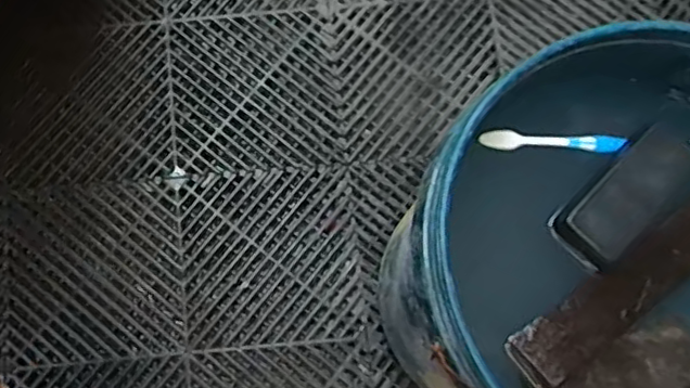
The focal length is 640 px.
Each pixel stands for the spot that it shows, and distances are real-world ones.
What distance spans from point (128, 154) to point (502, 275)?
0.45 m

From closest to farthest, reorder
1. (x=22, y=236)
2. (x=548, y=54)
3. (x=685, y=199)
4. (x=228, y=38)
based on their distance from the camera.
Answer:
(x=548, y=54) < (x=685, y=199) < (x=22, y=236) < (x=228, y=38)

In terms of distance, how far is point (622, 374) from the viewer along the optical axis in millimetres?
493

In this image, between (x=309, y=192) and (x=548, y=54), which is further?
(x=309, y=192)

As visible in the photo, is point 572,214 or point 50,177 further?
point 50,177

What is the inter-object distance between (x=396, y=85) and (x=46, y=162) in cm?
43.0

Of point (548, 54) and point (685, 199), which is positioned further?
point (685, 199)

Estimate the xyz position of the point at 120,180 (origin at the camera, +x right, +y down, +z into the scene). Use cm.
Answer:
(-26.1, -1.6, 72.1)

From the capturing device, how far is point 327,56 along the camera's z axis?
80.5 cm

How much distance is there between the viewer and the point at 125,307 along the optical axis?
27.17 inches

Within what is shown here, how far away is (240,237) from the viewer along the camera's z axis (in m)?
0.73

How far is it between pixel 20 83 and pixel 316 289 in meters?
0.43

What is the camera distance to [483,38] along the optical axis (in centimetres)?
84.2

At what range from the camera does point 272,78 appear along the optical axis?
0.79 meters

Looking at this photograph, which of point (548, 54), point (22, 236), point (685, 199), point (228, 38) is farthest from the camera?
point (228, 38)

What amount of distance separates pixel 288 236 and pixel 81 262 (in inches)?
9.39

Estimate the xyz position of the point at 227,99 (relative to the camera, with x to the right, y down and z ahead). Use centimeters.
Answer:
(-14.4, -11.5, 77.3)

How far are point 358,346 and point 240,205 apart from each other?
20.9 centimetres

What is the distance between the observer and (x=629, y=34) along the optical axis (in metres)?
0.48

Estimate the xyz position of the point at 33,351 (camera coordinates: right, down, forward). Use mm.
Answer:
(-344, 174, 660)

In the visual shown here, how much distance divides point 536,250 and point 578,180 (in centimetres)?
6.2

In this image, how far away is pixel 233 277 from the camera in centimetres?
71.5

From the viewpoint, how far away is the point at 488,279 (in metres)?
0.52
